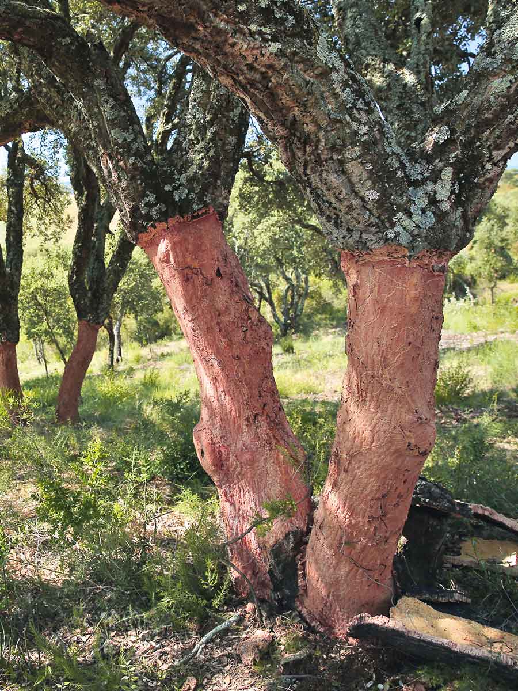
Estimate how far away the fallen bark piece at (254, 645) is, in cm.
280.9
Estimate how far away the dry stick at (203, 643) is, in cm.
288.7
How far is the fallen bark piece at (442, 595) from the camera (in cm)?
288.3
